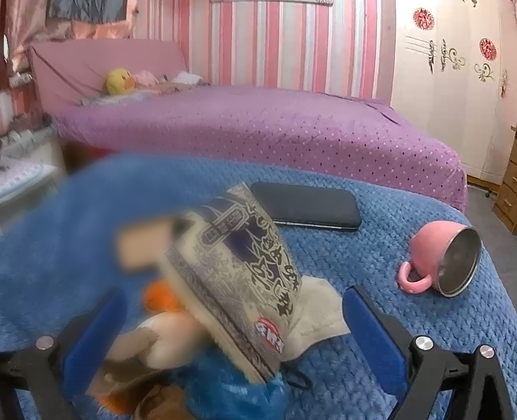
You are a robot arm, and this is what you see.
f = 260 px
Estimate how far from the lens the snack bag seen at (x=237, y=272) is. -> 14.3 cm
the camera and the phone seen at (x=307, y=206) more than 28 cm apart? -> Yes
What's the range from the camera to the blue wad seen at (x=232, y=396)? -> 11.6 cm
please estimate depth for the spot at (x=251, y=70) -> 260.2 cm
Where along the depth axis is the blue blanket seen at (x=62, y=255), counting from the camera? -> 24.3 cm
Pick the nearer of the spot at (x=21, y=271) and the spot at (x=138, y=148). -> The spot at (x=21, y=271)
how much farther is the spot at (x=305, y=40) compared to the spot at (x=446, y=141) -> 39.6 cm
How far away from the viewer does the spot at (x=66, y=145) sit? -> 117.1 cm
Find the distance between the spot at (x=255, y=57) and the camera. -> 252.3 cm
